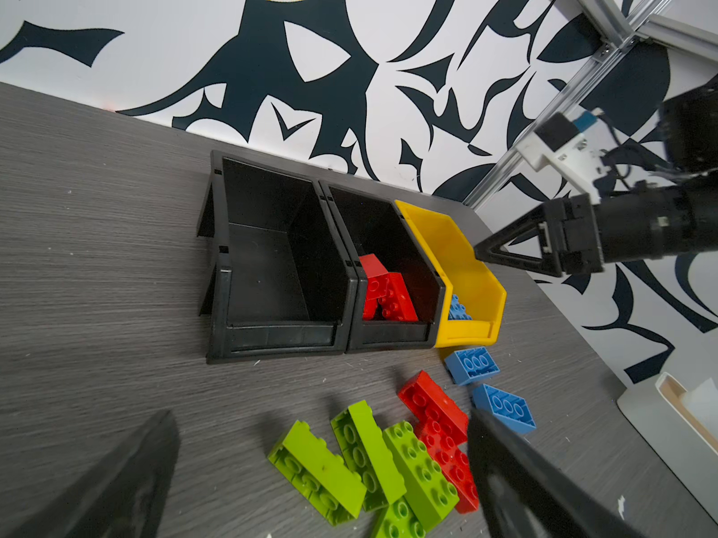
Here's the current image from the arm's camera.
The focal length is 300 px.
Is the bright yellow plastic bin near (467,277) or the black bin near (279,299) located closer to the gripper's fingertips? the black bin
Horizontally, is the gripper to the left or right of the blue studded rectangular plastic brick near (470,365) in the frame? left
Toward the blue studded rectangular plastic brick near (470,365), does the bright yellow plastic bin near (467,277) need to move up or down in the image? down
